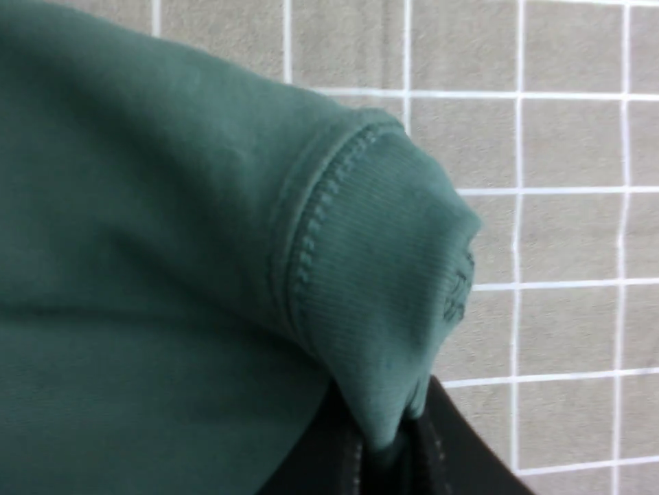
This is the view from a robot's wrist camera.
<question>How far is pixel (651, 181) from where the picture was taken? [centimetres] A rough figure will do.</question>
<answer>It's 27 cm away.</answer>
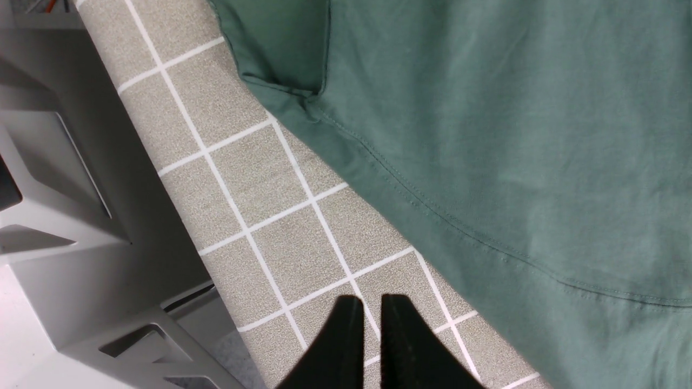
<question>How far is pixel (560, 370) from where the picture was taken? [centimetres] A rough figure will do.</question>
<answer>It's 28 cm away.</answer>
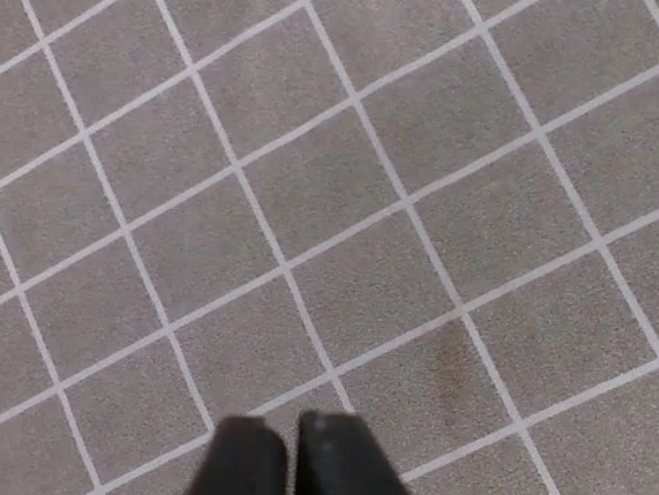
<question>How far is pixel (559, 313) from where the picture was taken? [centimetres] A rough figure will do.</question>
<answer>It's 38 cm away.</answer>
